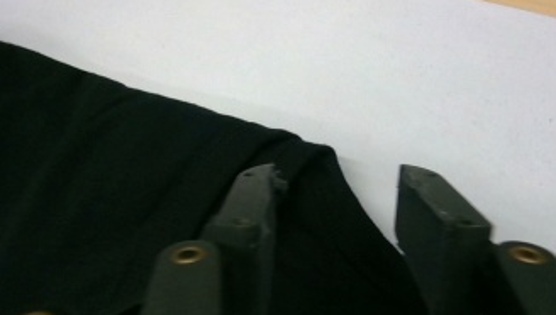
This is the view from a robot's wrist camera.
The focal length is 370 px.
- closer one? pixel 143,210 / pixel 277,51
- Pixel 143,210.
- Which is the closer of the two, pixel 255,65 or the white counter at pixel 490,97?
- The white counter at pixel 490,97.
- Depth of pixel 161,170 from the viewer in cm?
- About 16.5 cm.
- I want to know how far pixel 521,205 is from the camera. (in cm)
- About 14.8 cm.
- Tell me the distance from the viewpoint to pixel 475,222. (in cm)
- About 7.0 cm.
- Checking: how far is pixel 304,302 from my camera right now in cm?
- About 11.9 cm.
